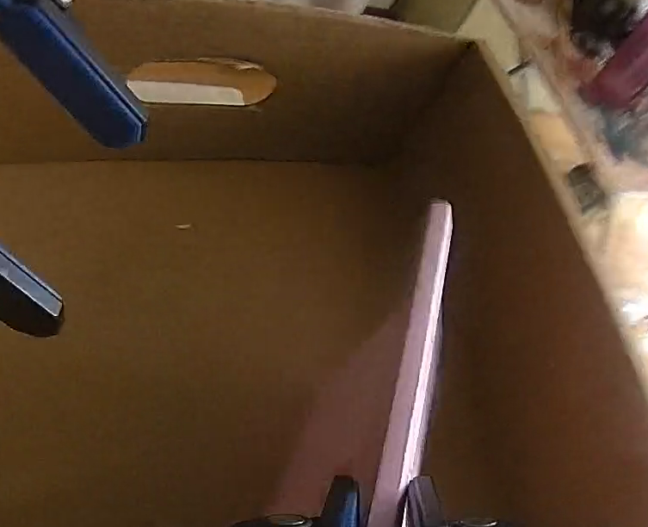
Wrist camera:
range offset the surface at (58,244) behind the surface at (66,439):
45 mm
range offset the surface at (470,427) behind the surface at (96,468):
71 mm
distance from camera to the surface at (293,114):
335 mm
measured depth of the surface at (13,175):
283 mm
the surface at (277,396) camera distance:
263 mm
d(the surface at (13,175), the surface at (58,244)):
48 mm
